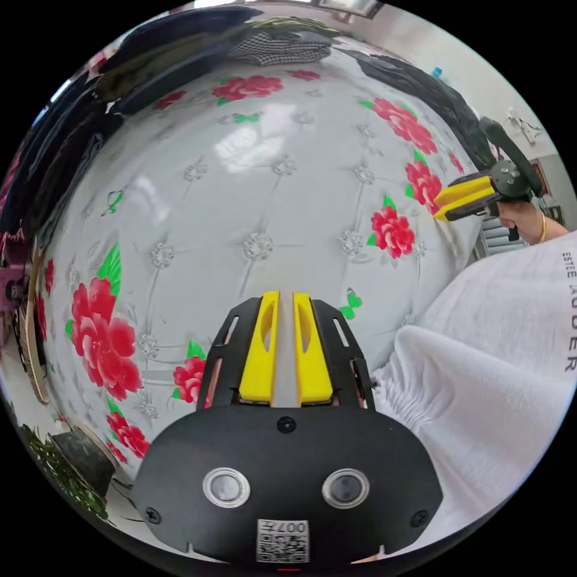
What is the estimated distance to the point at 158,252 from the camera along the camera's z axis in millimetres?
155

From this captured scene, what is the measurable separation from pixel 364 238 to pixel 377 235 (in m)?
0.02

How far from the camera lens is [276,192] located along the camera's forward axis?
175 millimetres

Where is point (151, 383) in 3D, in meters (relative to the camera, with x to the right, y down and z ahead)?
(-0.177, 0.114, 0.153)

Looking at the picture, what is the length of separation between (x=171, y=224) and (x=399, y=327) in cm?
31.0

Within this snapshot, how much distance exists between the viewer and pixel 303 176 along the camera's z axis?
0.588 feet

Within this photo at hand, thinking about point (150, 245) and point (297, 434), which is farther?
point (150, 245)

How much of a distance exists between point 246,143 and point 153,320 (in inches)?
9.86

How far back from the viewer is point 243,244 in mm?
171

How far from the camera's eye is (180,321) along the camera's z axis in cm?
16.1

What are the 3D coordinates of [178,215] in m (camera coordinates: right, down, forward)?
(-0.130, -0.090, 0.158)

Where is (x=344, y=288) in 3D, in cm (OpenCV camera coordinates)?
(6.1, -0.6, 18.6)

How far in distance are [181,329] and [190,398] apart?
0.291ft

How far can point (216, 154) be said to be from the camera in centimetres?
16.3

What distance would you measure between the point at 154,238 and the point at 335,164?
248mm

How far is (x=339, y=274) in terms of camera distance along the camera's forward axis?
18.5 cm

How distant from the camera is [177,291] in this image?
0.16 metres

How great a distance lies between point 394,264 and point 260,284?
0.17 metres

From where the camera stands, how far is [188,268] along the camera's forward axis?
16.2cm

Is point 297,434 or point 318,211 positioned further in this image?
point 318,211
